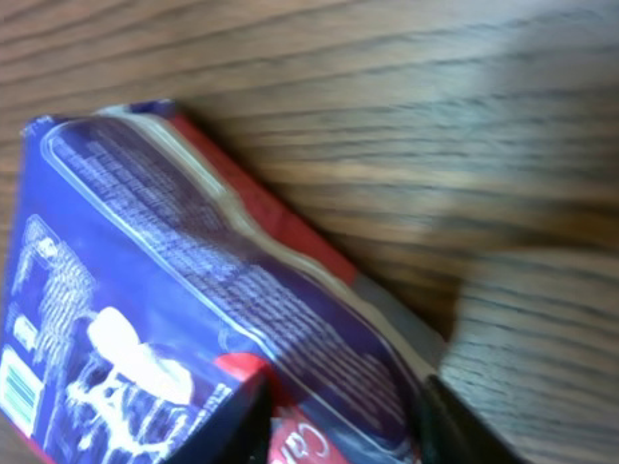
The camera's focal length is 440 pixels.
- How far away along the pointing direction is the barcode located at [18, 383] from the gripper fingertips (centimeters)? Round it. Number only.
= 3
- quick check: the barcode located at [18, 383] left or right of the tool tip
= left
